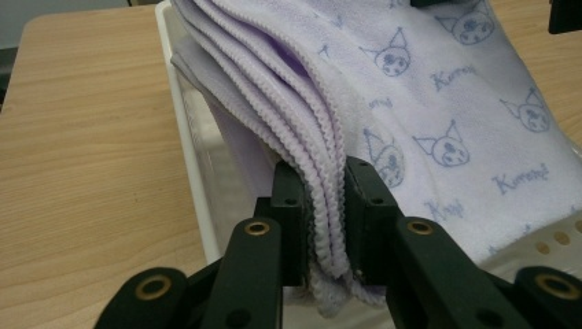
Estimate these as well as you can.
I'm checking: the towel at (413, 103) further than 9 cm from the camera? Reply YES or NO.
YES

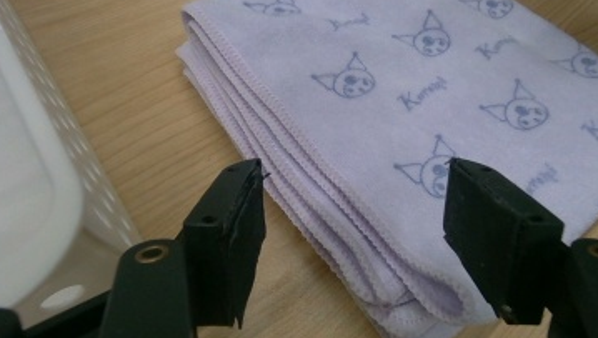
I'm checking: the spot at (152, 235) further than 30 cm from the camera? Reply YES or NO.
NO

